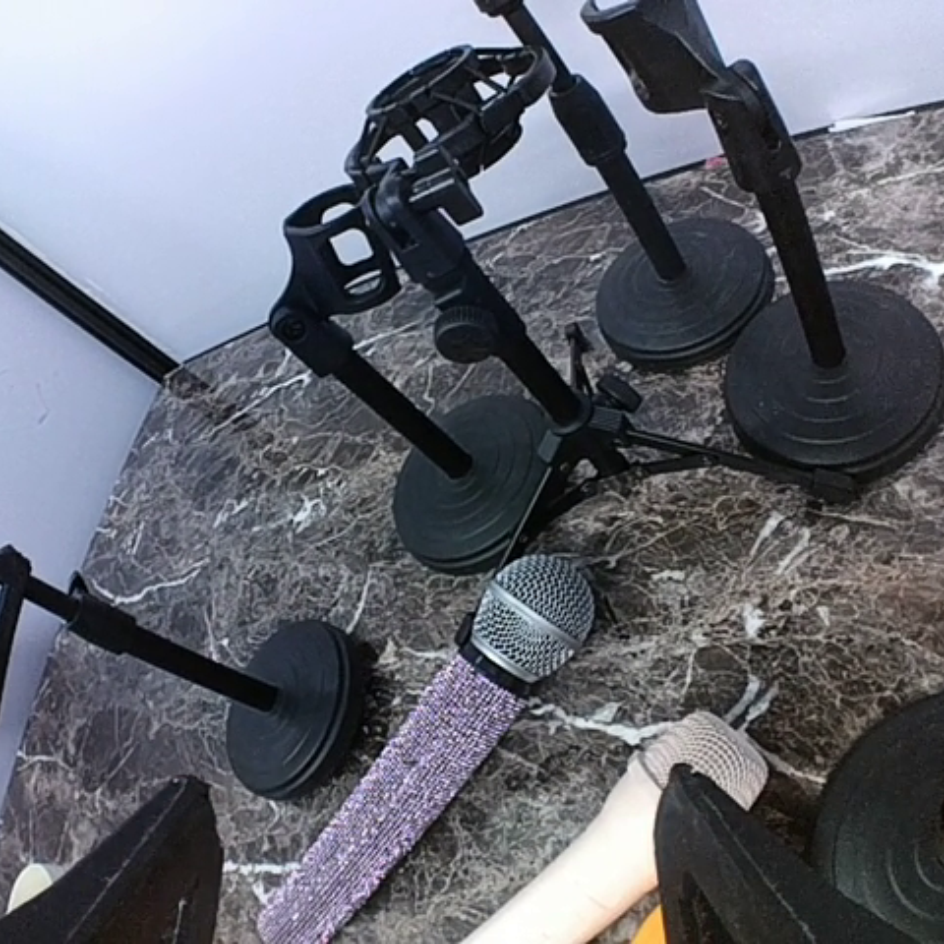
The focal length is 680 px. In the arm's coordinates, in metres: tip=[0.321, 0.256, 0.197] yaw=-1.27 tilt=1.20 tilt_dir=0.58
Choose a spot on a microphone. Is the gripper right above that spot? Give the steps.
Microphone: pixel (600, 876)
Going straight down, the gripper lands at: (717, 857)
Gap right in the image: about -0.035 m
Gap up in the image: about -0.003 m
Image right, in the arm's axes = (cos(yaw), sin(yaw)) = (cos(-1.27), sin(-1.27)) = (0.296, -0.955)
Image up, in the arm's axes = (-sin(yaw), cos(yaw)) = (0.955, 0.296)
Move = gap right * image right + gap up * image up = -0.035 * (0.296, -0.955) + (-0.003) * (0.955, 0.296) = (-0.013, 0.033) m
Goal = tip + move = (0.321, 0.256) + (-0.013, 0.033) = (0.308, 0.289) m
Length of the move = sqrt((-0.013)^2 + 0.033^2) = 0.035 m
Lined up (within 0.02 m)? 0.035 >= 0.02, so no
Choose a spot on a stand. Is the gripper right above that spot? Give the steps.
Stand: pixel (836, 378)
Going straight down, the gripper lands at: (717, 857)
Gap right in the image: about 0.103 m
Gap up in the image: about 0.178 m
Image right, in the arm's axes = (cos(yaw), sin(yaw)) = (cos(-1.27), sin(-1.27)) = (0.296, -0.955)
Image up, in the arm's axes = (-sin(yaw), cos(yaw)) = (0.955, 0.296)
Move = gap right * image right + gap up * image up = 0.103 * (0.296, -0.955) + 0.178 * (0.955, 0.296) = (0.200, -0.046) m
Goal = tip + move = (0.321, 0.256) + (0.200, -0.046) = (0.521, 0.210) m
Length of the move = sqrt(0.200^2 + (-0.046)^2) = 0.205 m
Lined up (within 0.02 m)? 0.205 >= 0.02, so no
